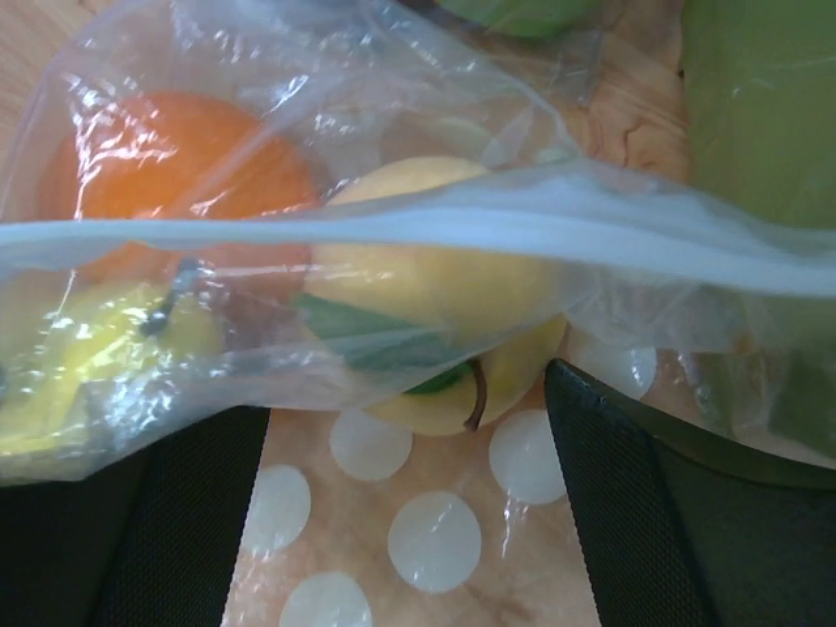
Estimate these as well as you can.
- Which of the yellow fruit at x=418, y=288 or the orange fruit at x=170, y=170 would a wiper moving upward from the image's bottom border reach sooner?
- The yellow fruit.
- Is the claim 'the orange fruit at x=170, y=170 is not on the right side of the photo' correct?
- Yes.
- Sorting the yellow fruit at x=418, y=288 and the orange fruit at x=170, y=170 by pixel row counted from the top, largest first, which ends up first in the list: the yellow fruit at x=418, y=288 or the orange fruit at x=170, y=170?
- The yellow fruit.
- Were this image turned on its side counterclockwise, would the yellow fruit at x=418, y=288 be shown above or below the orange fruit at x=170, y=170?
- Above.
